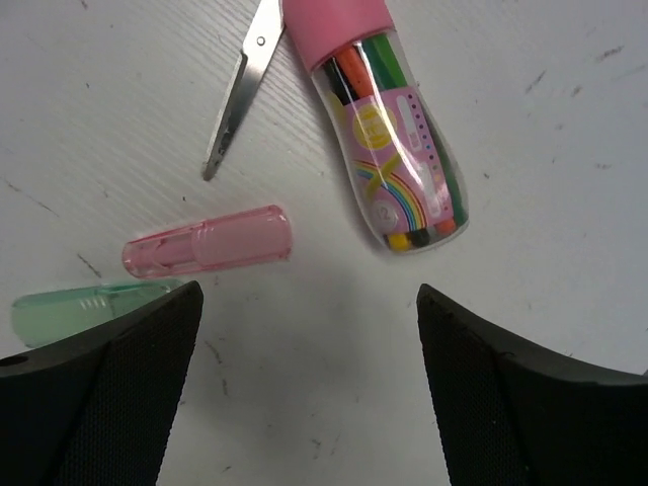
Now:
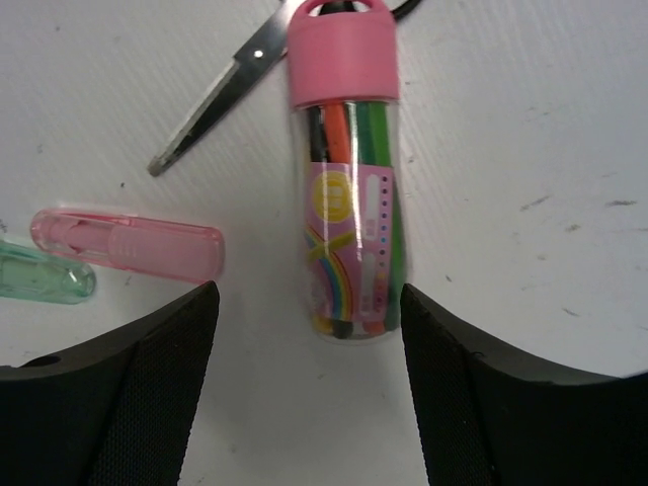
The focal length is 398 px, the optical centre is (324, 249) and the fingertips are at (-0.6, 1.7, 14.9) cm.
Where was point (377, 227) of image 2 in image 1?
[419, 138]
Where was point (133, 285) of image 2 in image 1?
[221, 282]
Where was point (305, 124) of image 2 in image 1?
[324, 79]
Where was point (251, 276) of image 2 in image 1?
[320, 236]
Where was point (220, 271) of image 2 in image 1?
[292, 241]
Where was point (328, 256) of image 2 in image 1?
[386, 179]
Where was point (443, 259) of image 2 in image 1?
[477, 160]
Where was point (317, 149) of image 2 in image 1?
[344, 93]
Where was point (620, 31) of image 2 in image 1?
out of view
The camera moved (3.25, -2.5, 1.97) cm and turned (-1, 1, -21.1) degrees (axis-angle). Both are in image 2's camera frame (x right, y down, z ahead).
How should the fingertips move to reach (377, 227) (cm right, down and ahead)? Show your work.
In image 1: (419, 138)
Lens distortion: small
With the camera's turn undone = (419, 138) rotated by (1, -1, 21.1) degrees = (447, 172)
Parallax in x = 447 − 377 = 70 px
Pixels from centre = 447 − 324 = 123 px
Depth = (focal length × move right − pixels from centre × move ahead) ÷ parallax = (398 × 3.25 − 123 × 1.97) ÷ 70 = (1293.5 − 242.31) ÷ 70 = 1051.19 ÷ 70 = 15.0 cm
Right of the camera = (x − centre x) × depth ÷ focal length = (377 − 324) × 15.0 ÷ 398 = 2.0 cm
Down from the camera = (y − centre y) × depth ÷ focal length = (227 − 249) × 15.0 ÷ 398 = -0.8 cm
Offset = (right, down, depth) − fingertips = (2.0, -0.8, 15.0) − (-0.6, 1.7, 14.9) = (2.6, -2.5, 0.1) cm
Between the fingers? no
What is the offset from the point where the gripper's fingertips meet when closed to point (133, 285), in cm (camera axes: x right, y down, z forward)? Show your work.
In image 1: (221, 282)
Lens distortion: small
With the camera's turn undone = (221, 282) rotated by (1, -1, 21.1) degrees = (210, 235)
Parallax in x = 210 − 133 = 77 px
Pixels from centre = 210 − 324 = -114 px
Depth = (focal length × move right − pixels from centre × move ahead) ÷ parallax = (398 × 3.25 − (-114) × 1.97) ÷ 77 = (1293.5 − (-224.58)) ÷ 77 = 1518.08 ÷ 77 = 19.7 cm
Right of the camera = (x − centre x) × depth ÷ focal length = (133 − 324) × 19.7 ÷ 398 = -9.5 cm
Down from the camera = (y − centre y) × depth ÷ focal length = (285 − 249) × 19.7 ÷ 398 = 1.8 cm
Offset = (right, down, depth) − fingertips = (-9.5, 1.8, 19.7) − (-0.6, 1.7, 14.9) = (-8.9, 0.1, 4.8) cm
Between the fingers? no
